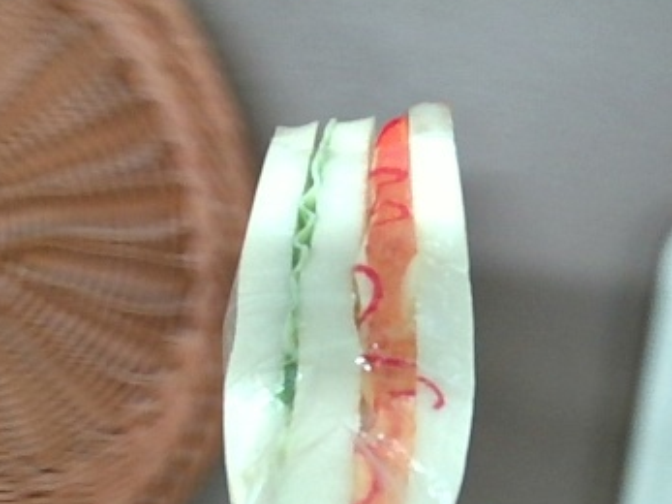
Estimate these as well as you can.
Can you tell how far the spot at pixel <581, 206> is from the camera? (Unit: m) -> Roughly 0.289 m
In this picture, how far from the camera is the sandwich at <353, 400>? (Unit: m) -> Roughly 0.138 m
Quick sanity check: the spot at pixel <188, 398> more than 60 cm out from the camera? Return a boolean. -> False
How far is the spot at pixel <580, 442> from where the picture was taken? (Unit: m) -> Roughly 0.301 m
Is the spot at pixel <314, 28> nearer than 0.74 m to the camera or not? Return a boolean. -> True
